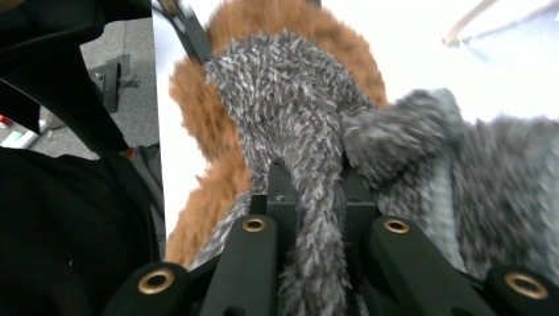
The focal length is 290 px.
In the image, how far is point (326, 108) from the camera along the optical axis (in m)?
0.100

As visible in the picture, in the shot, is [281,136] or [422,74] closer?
[281,136]

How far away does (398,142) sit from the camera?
0.090m

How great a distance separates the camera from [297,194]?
0.272ft

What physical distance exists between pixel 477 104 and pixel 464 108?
1.1 centimetres

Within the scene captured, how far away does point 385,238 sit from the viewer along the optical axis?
65 millimetres

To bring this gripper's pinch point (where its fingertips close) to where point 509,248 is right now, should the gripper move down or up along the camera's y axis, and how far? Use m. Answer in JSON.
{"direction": "down", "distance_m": 0.018}

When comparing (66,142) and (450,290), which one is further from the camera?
(66,142)

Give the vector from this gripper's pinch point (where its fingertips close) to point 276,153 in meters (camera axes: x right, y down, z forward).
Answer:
(-0.010, -0.010, 0.001)

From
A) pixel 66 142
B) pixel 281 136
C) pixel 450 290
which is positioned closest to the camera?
pixel 450 290

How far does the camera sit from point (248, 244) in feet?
0.211

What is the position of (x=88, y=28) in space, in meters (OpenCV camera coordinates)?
(-0.224, -0.154, 0.334)

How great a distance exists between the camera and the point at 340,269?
71 mm

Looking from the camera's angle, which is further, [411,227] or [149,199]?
[149,199]

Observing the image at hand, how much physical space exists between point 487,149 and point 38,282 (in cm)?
31.1

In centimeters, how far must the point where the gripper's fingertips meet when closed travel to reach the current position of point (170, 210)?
16.8

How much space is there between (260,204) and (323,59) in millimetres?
76

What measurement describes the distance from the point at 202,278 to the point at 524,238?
89 millimetres

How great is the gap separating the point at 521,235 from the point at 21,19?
493 mm

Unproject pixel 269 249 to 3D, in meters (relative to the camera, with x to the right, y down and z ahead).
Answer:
(-0.002, 0.020, 0.063)

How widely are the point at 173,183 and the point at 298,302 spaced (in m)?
0.210

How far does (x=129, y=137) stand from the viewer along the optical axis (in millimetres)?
1169

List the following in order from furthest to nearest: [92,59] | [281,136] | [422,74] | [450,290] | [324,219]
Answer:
[92,59] → [422,74] → [281,136] → [324,219] → [450,290]

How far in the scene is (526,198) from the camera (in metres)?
0.081

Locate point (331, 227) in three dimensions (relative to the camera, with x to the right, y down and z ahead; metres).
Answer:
(0.014, 0.018, 0.076)

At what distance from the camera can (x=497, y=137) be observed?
87 mm

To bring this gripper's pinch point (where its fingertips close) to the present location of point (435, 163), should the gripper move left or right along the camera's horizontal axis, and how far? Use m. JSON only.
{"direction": "right", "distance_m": 0.042}
